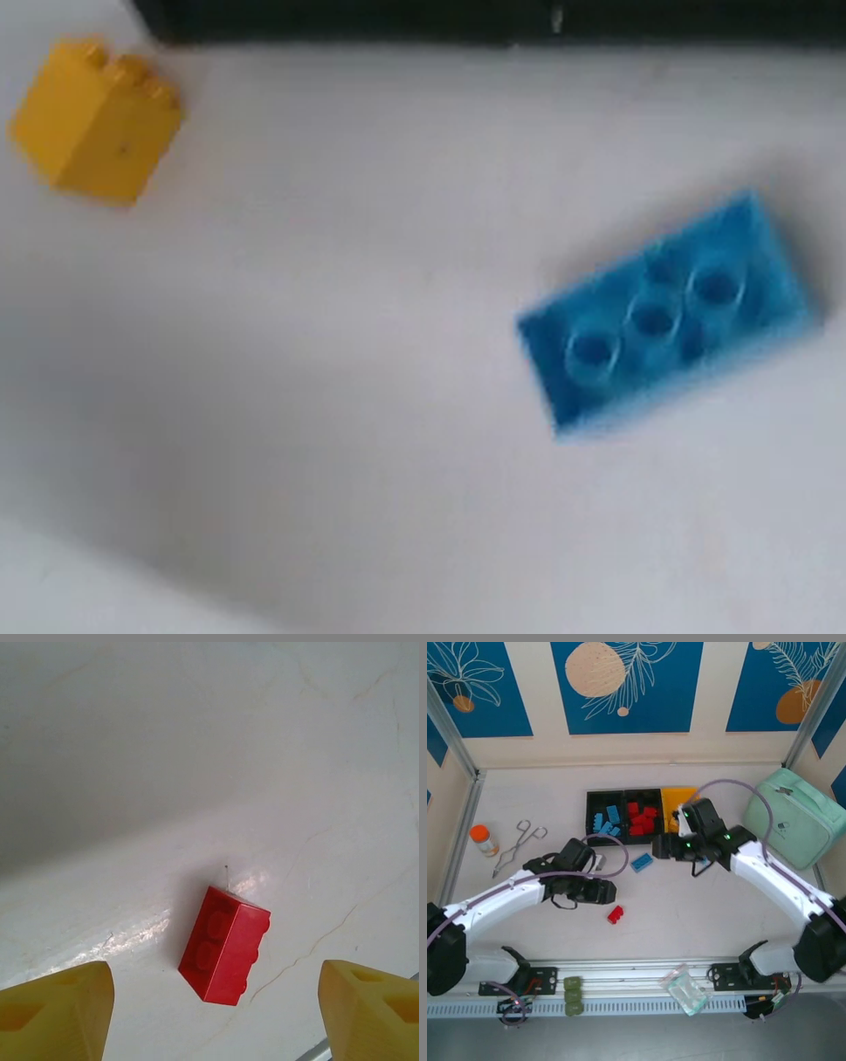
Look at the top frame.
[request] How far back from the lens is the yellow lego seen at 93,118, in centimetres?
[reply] 33.7 cm
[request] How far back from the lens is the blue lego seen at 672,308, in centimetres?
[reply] 24.0 cm
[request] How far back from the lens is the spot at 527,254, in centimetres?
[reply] 28.4 cm
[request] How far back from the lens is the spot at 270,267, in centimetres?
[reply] 33.2 cm
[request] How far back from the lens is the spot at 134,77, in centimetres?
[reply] 34.6 cm
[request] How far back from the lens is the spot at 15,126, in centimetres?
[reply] 35.5 cm
